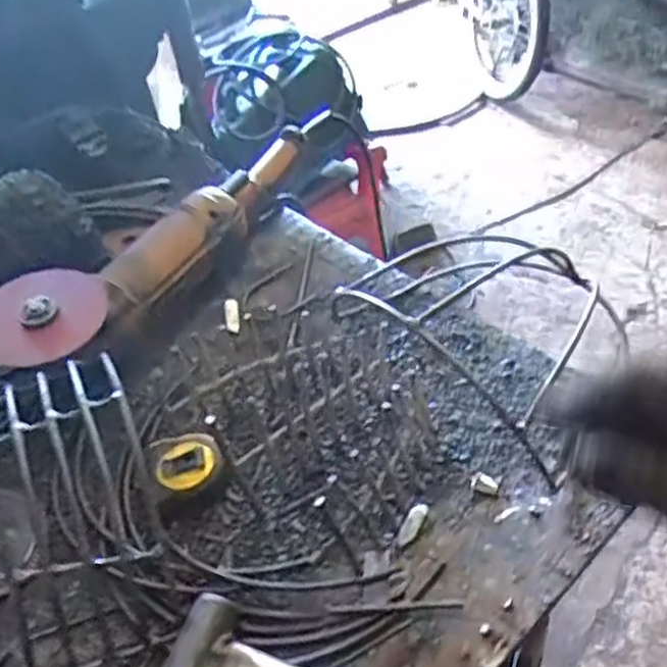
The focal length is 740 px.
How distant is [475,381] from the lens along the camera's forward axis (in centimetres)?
59.1

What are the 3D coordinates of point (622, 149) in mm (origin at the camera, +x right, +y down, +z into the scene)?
(919, -581, 2334)

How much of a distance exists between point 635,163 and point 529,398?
196.0 cm

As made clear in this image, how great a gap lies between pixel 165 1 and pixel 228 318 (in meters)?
0.41

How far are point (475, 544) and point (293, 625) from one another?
0.435ft

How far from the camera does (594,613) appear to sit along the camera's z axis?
4.333ft

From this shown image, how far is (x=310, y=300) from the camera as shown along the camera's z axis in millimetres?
688

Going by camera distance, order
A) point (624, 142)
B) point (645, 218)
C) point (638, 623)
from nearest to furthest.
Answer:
1. point (638, 623)
2. point (645, 218)
3. point (624, 142)

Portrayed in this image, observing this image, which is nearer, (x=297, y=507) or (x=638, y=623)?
(x=297, y=507)

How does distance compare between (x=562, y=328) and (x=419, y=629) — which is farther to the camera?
(x=562, y=328)

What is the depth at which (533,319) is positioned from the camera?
189.8 cm

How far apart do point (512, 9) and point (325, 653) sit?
2267 millimetres

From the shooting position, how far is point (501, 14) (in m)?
2.35

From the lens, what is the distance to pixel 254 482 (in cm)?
55.6

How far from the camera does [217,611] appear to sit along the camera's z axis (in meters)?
0.45

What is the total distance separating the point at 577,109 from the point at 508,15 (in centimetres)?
36.2

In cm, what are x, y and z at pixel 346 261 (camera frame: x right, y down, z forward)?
(1.3, -6.8, 71.7)

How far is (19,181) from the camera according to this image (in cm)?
66.9

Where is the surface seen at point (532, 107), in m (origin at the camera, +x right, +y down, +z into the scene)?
(0.713, -0.799, 2.657)

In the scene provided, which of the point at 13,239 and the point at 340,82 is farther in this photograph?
the point at 340,82

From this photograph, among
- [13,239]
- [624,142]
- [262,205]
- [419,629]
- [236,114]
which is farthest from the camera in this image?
[624,142]

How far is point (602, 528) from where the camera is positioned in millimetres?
471

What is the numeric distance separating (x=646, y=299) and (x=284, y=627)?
168.4cm
